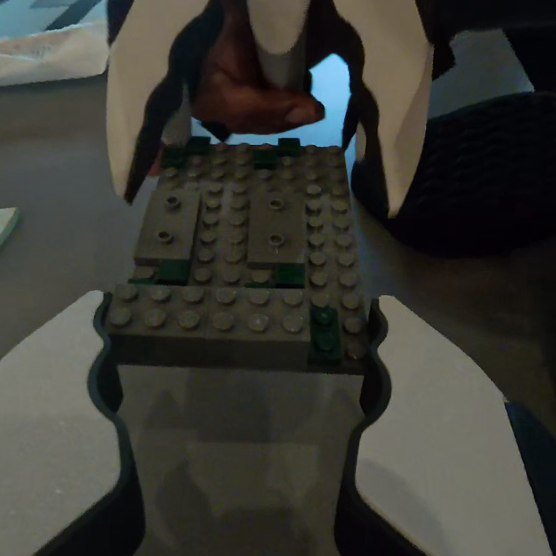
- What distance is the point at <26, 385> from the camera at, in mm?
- 86 mm.
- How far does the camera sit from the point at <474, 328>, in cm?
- 25.0 cm.
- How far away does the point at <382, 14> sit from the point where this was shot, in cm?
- 17.5 cm.
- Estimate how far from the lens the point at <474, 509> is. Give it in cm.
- 6.8 cm.
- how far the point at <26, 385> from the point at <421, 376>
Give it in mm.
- 76 mm.
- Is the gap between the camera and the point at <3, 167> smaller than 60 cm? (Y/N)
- Y.
